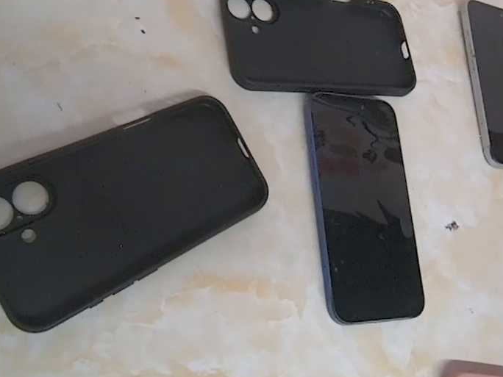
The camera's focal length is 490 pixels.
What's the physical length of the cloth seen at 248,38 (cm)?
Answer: not visible
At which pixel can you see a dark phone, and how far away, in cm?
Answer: 364,210, 32.7 cm
